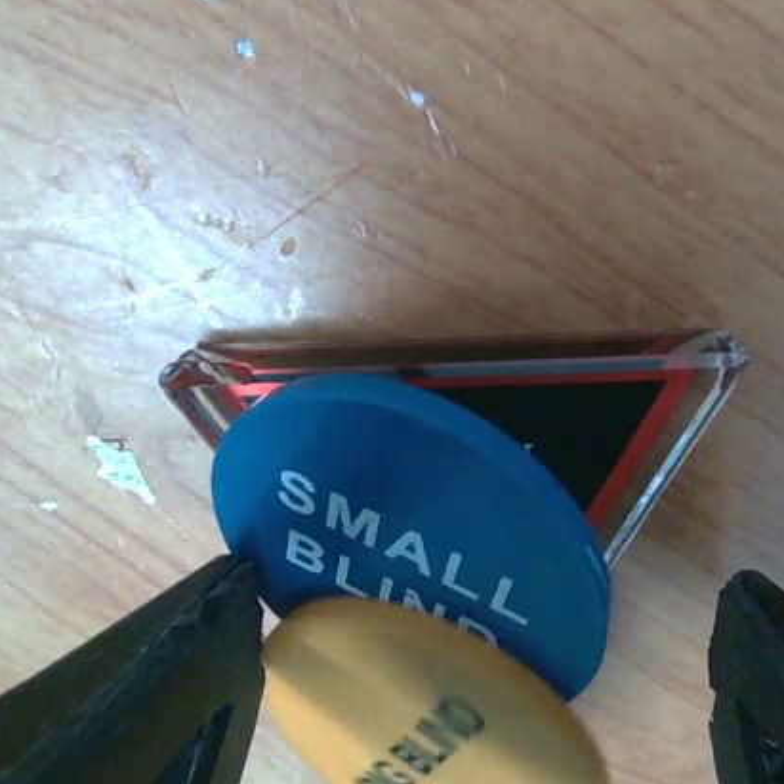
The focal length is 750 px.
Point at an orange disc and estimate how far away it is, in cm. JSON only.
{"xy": [401, 706], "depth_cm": 8.3}
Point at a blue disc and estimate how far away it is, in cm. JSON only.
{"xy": [359, 485], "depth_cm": 7.8}
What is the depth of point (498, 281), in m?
0.090
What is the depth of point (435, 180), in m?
0.086
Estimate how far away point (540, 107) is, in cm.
8.2
